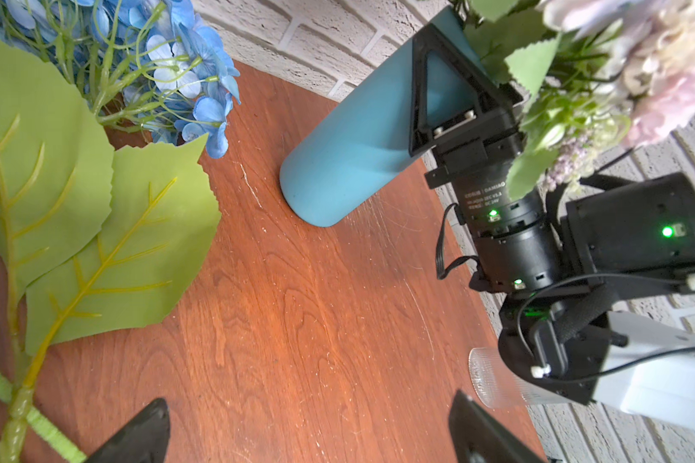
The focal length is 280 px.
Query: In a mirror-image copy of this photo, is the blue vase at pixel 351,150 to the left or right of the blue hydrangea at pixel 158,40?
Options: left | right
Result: left
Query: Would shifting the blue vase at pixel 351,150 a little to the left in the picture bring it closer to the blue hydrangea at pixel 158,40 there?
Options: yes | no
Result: yes
